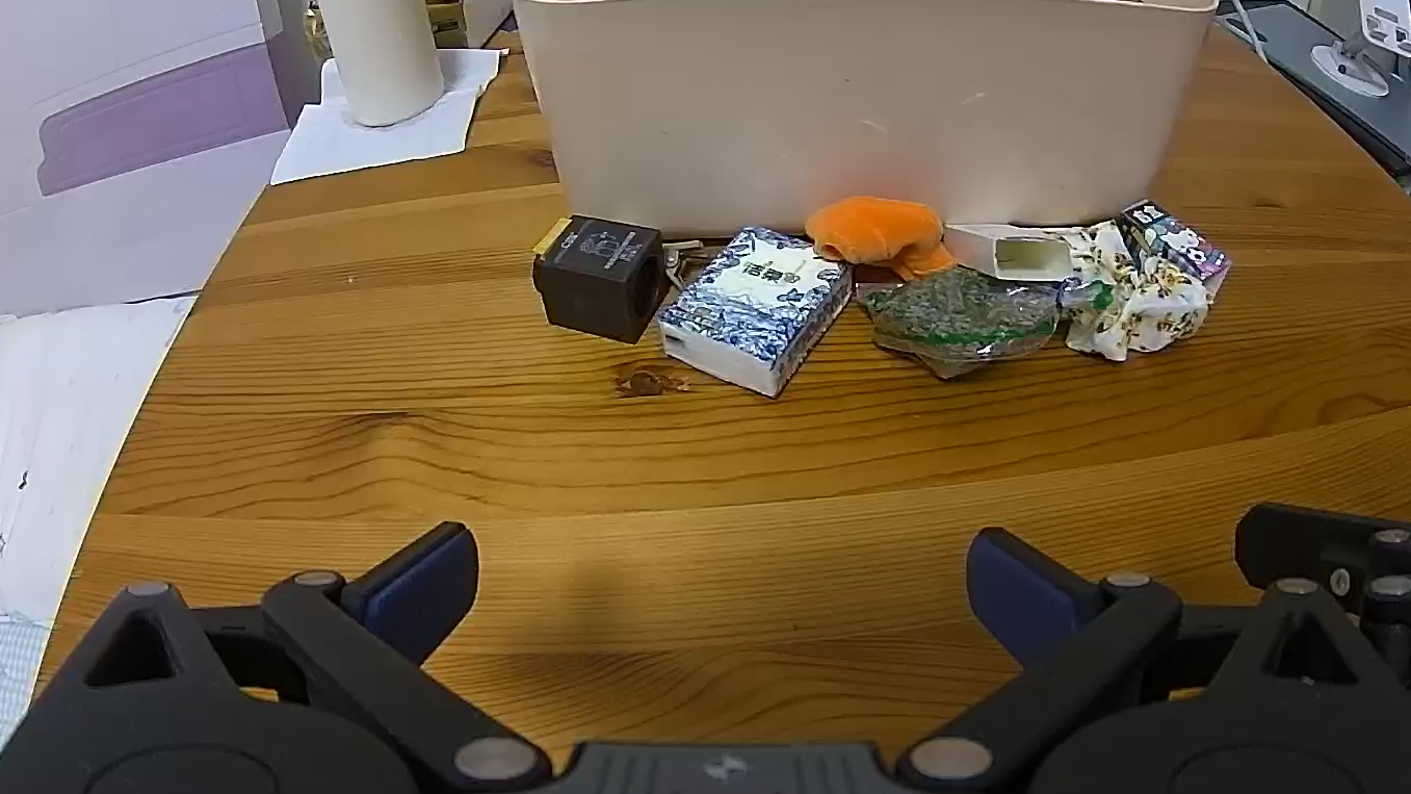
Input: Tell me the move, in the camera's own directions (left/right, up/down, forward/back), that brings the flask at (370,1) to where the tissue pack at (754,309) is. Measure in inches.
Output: right 8.4 inches; down 7.3 inches; back 4.4 inches
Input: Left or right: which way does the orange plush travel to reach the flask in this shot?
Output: left
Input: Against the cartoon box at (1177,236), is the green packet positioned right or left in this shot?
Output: left
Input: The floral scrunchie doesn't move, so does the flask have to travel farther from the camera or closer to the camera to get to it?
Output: closer
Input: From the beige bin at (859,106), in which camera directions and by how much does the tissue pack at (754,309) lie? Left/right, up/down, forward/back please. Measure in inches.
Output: left 1.5 inches; down 3.0 inches; back 0.1 inches
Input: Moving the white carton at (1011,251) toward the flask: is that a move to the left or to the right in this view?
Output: left
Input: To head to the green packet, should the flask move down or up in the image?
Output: down
